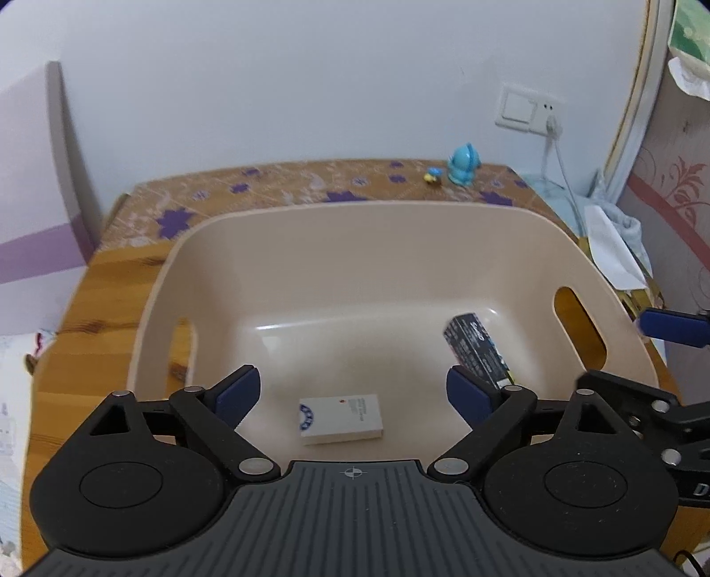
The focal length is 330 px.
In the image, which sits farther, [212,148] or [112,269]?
[212,148]

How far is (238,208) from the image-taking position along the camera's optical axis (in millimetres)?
437

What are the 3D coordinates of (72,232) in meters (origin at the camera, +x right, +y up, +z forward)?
(-0.491, 0.101, 0.420)

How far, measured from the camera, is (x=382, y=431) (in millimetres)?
225

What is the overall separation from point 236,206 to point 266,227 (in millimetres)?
245

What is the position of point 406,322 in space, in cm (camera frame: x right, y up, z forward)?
(5.0, -3.1, 30.7)

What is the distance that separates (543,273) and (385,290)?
146 millimetres

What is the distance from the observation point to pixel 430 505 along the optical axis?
4.9 centimetres

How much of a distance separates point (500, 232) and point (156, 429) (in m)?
0.276

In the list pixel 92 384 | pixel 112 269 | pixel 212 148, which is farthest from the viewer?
pixel 212 148

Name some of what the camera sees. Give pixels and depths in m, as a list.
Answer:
- wooden tabletop (89, 319): 0.290 m
- small white box (341, 419): 0.228 m
- tiny figurine (431, 176): 0.492 m
- beige plastic basin (382, 249): 0.264 m
- long dark box (477, 353): 0.266 m

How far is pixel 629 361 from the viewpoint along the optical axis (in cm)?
16.1

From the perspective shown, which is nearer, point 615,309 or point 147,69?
point 615,309

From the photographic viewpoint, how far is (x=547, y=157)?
1.974 ft

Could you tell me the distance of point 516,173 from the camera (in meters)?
0.582

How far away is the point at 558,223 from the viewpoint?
461 mm

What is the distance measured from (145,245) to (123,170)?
23.6cm

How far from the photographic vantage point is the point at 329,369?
0.274 meters
